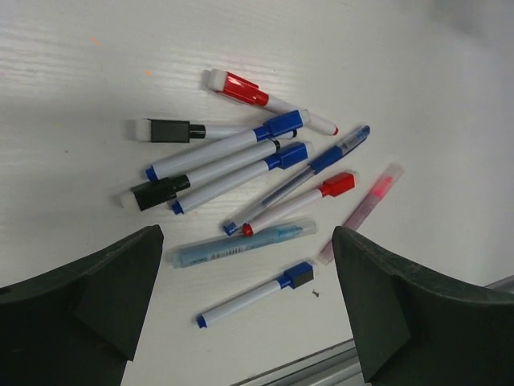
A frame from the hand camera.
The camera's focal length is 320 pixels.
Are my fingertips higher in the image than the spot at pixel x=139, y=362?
Yes.
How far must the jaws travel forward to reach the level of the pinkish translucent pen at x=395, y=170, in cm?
Looks like 13.1cm.
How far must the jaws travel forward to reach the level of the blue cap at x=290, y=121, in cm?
Looks like 8.5cm.
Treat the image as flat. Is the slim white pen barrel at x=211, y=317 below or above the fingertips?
The slim white pen barrel at x=211, y=317 appears below the fingertips in the image.
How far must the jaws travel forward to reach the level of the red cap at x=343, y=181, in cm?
Looks like 9.2cm.
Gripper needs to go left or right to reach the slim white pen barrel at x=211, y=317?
Left.
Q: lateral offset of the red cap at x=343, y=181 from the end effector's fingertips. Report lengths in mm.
Something like 76mm right.
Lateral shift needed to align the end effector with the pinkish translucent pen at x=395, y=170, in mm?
Probably 140mm right.
